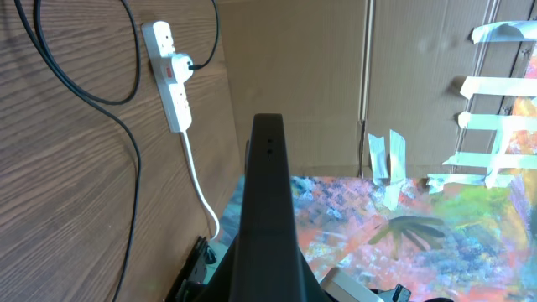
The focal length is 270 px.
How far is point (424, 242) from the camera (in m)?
1.091
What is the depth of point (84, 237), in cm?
35.3
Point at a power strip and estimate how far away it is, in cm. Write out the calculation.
Pixel: (170, 63)
Edge pixels: (159, 21), (189, 125)
Span in the image = √((189 - 159)² + (125 - 21)²) = 108 px
True span ≈ 20.3 cm
Depth = focal length × true span / span in the image = 270 × 20.3 / 108 = 50.8 cm
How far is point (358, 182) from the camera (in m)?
1.017
